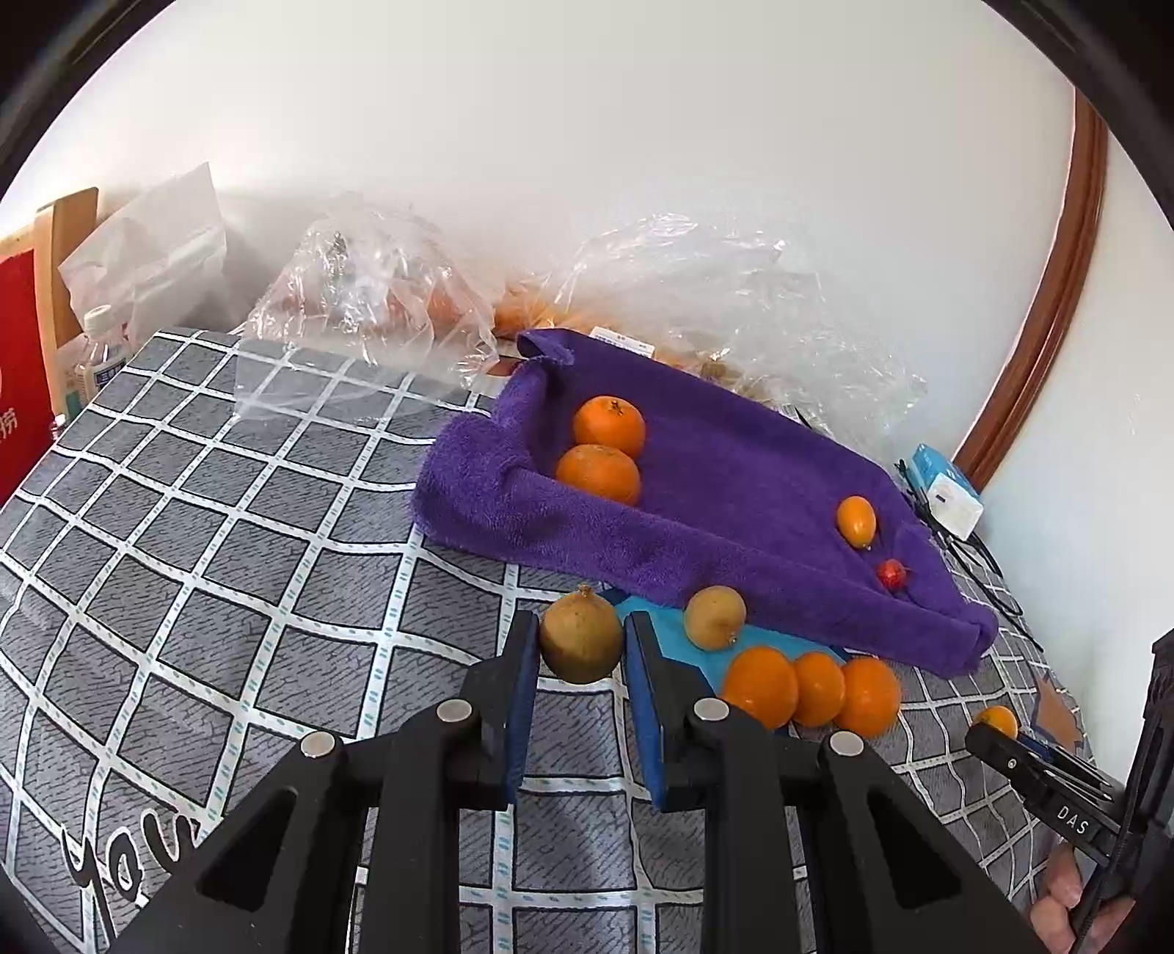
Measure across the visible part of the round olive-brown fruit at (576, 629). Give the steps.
Real span ≈ 2.3 cm
Edge pixels: (558, 600), (606, 676)
Apparent span = √((606 - 558)² + (676 - 600)²) = 90 px
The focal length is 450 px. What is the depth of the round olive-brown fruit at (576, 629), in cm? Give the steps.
Depth = focal length × real span / apparent span = 450 × 2.3 / 90 = 11.5 cm
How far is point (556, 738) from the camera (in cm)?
13.4
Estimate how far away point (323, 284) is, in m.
0.244
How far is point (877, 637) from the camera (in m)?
0.206
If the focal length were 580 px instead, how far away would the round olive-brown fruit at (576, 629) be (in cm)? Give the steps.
Depth = focal length × real span / apparent span = 580 × 2.3 / 90 = 14.8 cm
